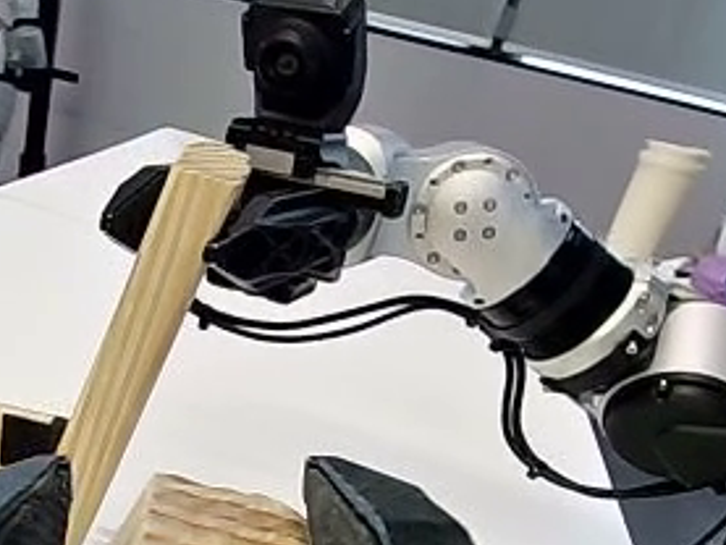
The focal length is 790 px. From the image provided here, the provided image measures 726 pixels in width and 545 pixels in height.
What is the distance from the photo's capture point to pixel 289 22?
1.042 ft

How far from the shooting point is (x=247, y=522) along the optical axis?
9.2 cm

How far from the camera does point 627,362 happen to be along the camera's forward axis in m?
0.409

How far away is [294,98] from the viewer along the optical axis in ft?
1.079

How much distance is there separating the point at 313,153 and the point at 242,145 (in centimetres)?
2.8

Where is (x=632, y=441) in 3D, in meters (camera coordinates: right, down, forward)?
(0.128, 0.083, 0.409)

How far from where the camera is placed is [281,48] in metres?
0.321

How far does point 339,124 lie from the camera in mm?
338

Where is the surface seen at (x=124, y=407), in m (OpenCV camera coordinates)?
(-0.074, 0.041, 0.237)

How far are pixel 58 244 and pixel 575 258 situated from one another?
0.553 metres

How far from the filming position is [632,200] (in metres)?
1.286

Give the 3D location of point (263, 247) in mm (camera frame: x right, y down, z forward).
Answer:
(-42, -11, 341)

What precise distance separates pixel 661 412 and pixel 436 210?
0.463 ft

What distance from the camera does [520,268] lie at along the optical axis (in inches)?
15.49

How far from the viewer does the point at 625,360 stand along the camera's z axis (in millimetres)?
408
